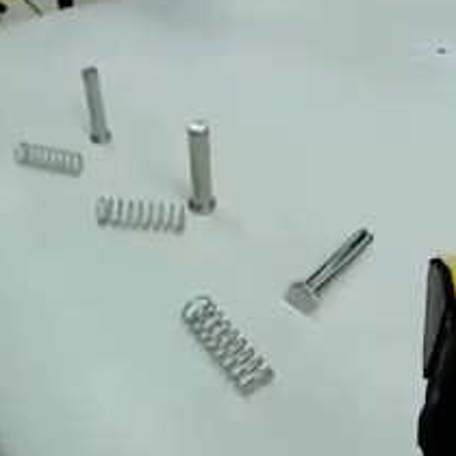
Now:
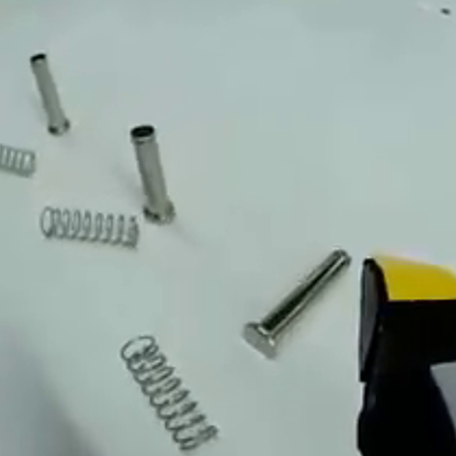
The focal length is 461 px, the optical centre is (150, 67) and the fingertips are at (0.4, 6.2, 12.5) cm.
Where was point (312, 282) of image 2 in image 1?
[341, 253]
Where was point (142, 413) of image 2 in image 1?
[203, 363]
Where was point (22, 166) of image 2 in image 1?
[71, 166]
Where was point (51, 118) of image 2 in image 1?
[94, 128]
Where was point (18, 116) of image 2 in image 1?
[62, 126]
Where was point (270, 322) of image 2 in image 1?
[310, 281]
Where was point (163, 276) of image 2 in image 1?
[209, 255]
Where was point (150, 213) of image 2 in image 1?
[194, 205]
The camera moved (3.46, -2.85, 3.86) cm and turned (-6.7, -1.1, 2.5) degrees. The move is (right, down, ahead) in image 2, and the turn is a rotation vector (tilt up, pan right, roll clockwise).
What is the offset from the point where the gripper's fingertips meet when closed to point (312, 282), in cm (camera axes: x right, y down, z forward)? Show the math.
In image 1: (341, 253)
Lens distortion: significant, but it mostly cancels in the depth
With the camera's turn undone = (341, 253) rotated by (6.7, 1.1, -2.5) degrees = (351, 186)
Shift in y = 186 − 282 = -96 px
Pixels from centre = 186 − 67 = 119 px
Depth = (focal length × move down − pixels from centre × move ahead) ÷ shift = (461 × (-2.85) − 119 × 3.86) ÷ (-96) = (-1313.85 − 459.34) ÷ (-96) = -1773.19 ÷ (-96) = 18.5 cm
Right of the camera ≈ 7.4 cm
Down from the camera ≈ 9.9 cm
Offset = (right, down, depth) − fingertips = (7.4, 9.9, 18.5) − (0.4, 6.2, 12.5) = (7.0, 3.7, 6.0) cm
Between the fingers? no
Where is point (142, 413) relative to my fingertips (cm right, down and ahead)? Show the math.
In image 1: (203, 363)
Lens distortion: too large to triangulate
Depth ≈ 14.2 cm
Right of the camera ≈ -0.3 cm
Down from the camera ≈ 13.5 cm
Offset = (right, down, depth) − fingertips = (-0.3, 13.5, 14.2) − (0.4, 6.2, 12.5) = (-0.7, 7.3, 1.7) cm
Between the fingers? no
